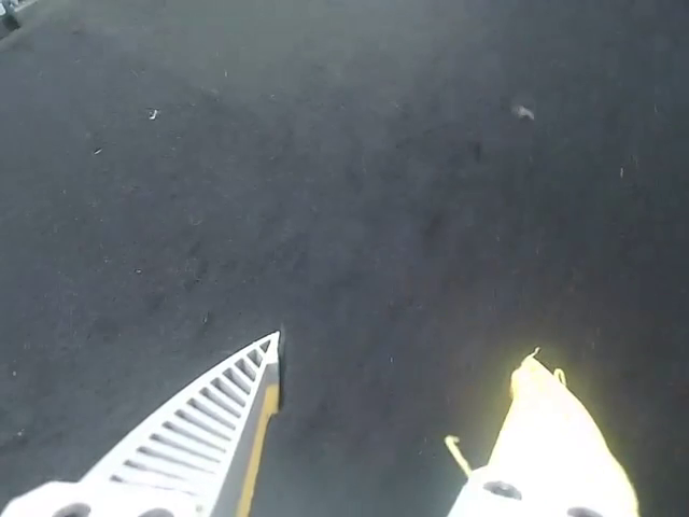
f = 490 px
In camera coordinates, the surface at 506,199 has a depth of 25 cm.
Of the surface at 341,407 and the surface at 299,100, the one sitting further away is the surface at 299,100.
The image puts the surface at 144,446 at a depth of 9 cm.
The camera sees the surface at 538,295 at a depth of 22 cm.
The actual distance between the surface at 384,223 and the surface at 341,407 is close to 9 cm.
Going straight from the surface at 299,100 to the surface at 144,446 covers 25 cm.
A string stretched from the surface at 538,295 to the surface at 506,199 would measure 5 cm.
